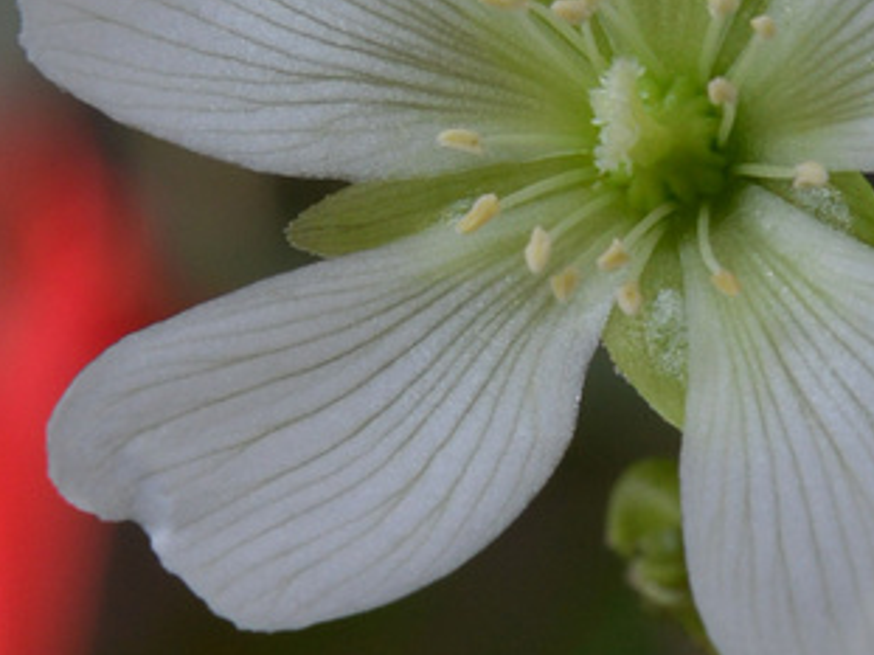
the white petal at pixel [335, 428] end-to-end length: 1 cm
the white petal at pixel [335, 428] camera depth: 7 cm
